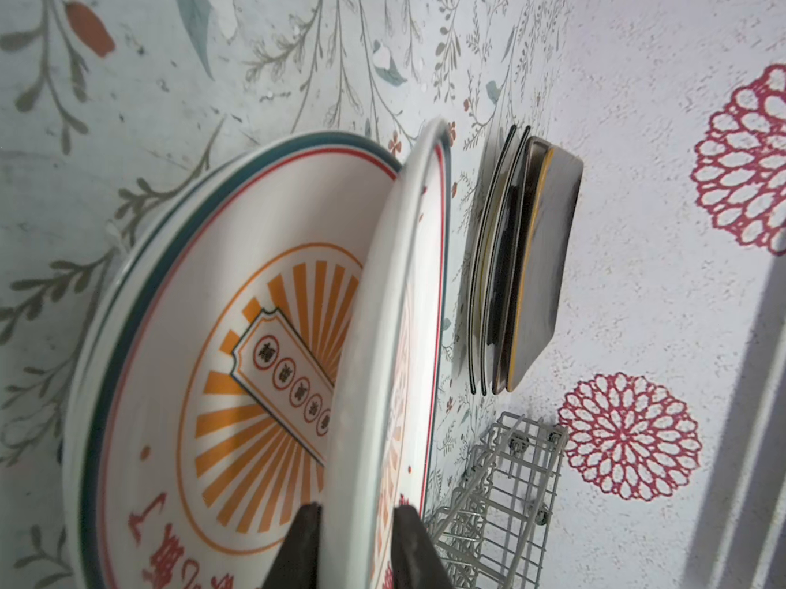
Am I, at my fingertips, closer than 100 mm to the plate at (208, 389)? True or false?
True.
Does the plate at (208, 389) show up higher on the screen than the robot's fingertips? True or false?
True.
